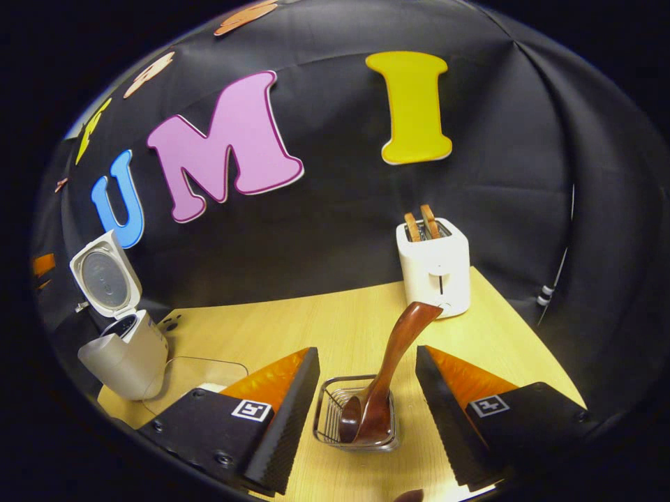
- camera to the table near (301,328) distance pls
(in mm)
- I'd say 489 millimetres.
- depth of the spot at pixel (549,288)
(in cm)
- 40.4 centimetres.
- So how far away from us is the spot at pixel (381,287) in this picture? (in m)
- That's 0.577 metres.
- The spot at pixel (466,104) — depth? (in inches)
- Roughly 11.9 inches from the viewpoint.
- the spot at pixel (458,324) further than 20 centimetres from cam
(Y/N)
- Y
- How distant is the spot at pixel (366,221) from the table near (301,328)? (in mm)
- Around 317 millimetres, point to point.
